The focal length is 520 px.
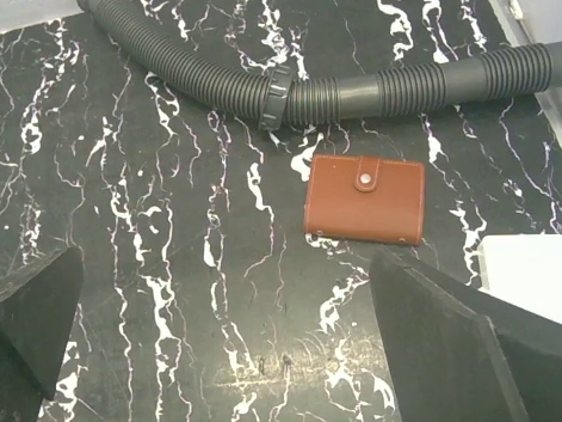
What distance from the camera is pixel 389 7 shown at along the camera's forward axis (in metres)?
0.593

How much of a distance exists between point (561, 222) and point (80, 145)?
1.592 feet

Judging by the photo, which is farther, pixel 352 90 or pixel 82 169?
pixel 82 169

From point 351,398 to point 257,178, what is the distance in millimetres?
221

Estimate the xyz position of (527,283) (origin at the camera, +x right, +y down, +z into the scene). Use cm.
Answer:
(19.9, 5.8, 44.1)

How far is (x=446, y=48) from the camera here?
56.4 cm

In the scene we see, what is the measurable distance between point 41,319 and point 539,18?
59.5 centimetres

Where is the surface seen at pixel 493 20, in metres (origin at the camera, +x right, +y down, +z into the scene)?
(0.228, -0.206, 0.574)

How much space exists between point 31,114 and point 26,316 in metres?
0.554

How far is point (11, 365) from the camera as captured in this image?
0.323ft

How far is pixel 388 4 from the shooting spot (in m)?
0.596

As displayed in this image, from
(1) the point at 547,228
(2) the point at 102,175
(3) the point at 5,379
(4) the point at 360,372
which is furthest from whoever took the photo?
(2) the point at 102,175

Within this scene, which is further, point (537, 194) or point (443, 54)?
point (443, 54)

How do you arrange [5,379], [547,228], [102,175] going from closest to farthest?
[5,379] → [547,228] → [102,175]

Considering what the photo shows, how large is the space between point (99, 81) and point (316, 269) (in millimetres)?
342

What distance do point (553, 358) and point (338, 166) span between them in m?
0.434

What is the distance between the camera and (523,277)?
44.3cm

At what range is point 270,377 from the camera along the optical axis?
0.449 m

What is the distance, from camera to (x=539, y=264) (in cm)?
44.5

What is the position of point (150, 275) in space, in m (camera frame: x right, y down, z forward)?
(-0.126, 0.062, 0.493)

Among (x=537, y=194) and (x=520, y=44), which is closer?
(x=537, y=194)

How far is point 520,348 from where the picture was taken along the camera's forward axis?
3.04 inches

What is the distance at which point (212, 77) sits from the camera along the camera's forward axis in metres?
0.525
